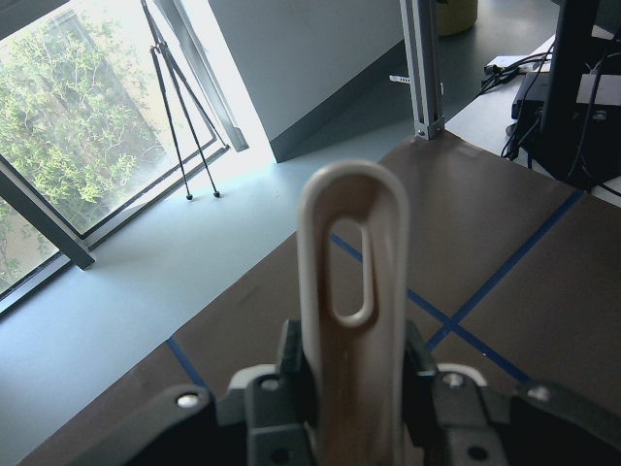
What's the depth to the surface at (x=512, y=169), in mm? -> 582 mm.
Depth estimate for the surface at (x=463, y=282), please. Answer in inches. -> 19.8 in.
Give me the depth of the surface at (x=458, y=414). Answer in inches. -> 3.4 in.
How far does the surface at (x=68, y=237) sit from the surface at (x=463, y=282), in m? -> 1.808 m.
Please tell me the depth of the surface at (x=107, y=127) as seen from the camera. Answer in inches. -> 72.2 in.
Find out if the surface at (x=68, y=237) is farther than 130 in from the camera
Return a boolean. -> False
